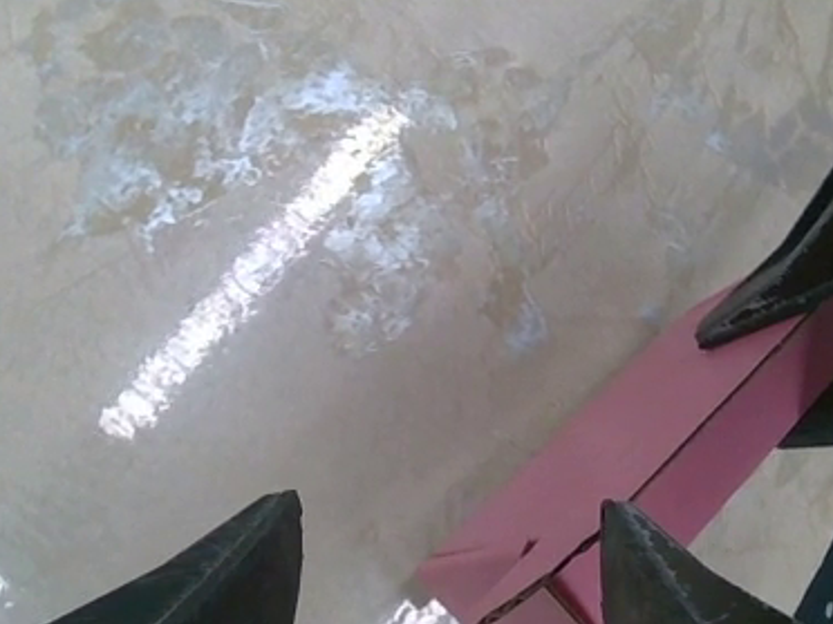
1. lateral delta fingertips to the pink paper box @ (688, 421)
right: 51 mm
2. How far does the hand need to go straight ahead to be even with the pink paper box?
39 mm
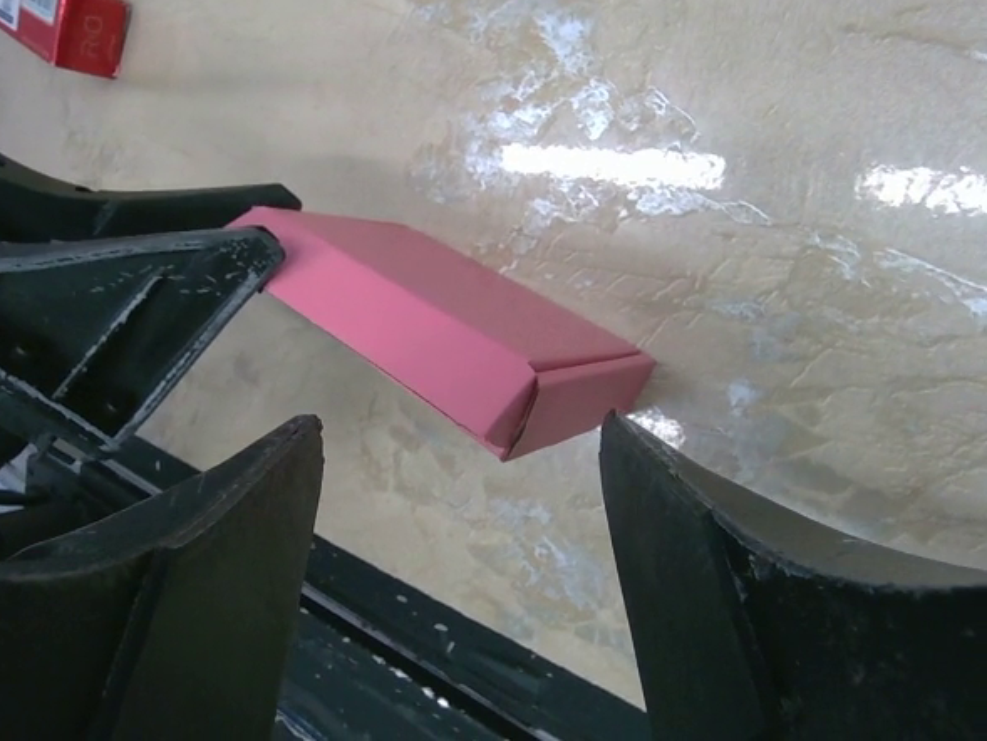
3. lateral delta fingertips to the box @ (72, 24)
left: 238 mm
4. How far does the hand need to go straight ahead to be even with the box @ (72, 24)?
325 mm
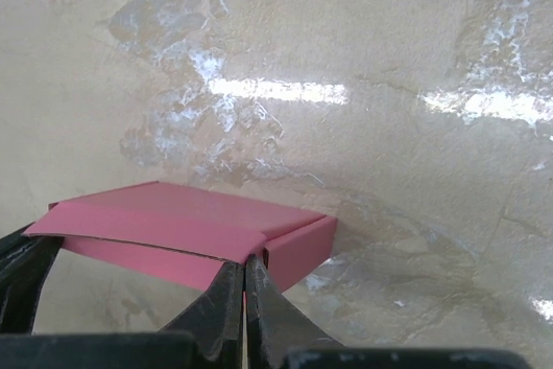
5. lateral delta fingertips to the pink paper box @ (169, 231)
left: 32 mm
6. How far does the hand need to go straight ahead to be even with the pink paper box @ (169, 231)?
26 mm
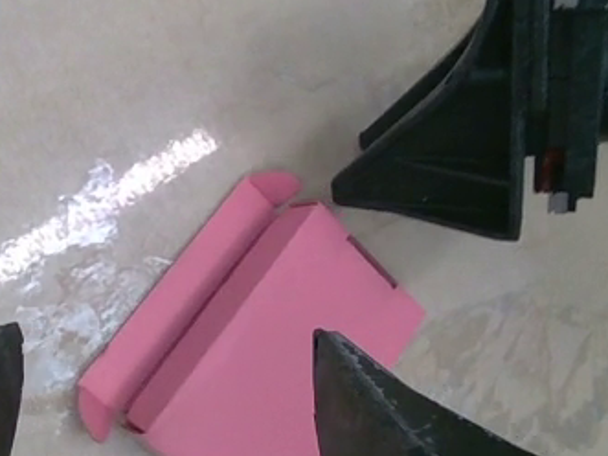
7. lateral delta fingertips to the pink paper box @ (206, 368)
right: 9 mm
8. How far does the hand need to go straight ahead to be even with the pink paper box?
70 mm
